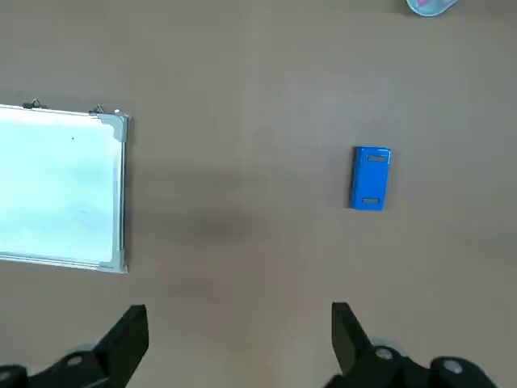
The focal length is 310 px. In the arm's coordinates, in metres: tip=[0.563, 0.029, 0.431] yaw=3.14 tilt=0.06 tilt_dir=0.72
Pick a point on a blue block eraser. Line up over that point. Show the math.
Blue block eraser: pixel (372, 159)
Going straight down, the gripper lands at: (266, 189)
Gap right in the picture ≈ 0.180 m
Gap up in the picture ≈ 0.055 m
Picture right, in the arm's axes = (cos(yaw), sin(yaw)) = (cos(3.14), sin(3.14)) = (-1.000, 0.002)
Picture up, in the arm's axes = (-sin(yaw), cos(yaw)) = (-0.002, -1.000)
Move = gap right * picture right + gap up * picture up = 0.180 * (-1.000, 0.002) + 0.055 * (-0.002, -1.000) = (-0.180, -0.055) m
Target = tip + move = (0.563, 0.029) + (-0.180, -0.055) = (0.383, -0.026) m
Length of the move = sqrt((-0.180)^2 + (-0.055)^2) = 0.188 m
Lined up before the move (within 0.02 m)? 0.188 >= 0.02, so no
